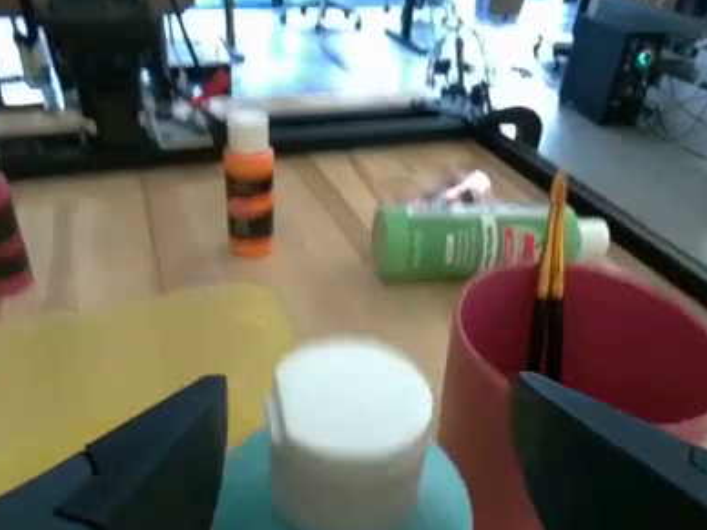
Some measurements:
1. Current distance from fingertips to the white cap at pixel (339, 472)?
1.0 inches in a straight line.
